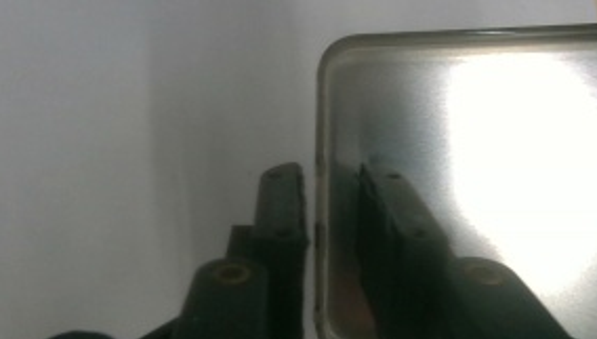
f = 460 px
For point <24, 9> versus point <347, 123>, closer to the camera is point <347, 123>.
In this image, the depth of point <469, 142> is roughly 10.3 centimetres.
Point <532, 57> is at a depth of 9.9 centimetres.
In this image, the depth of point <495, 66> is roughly 10.0 centimetres.
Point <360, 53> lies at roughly 10.5 centimetres from the camera.
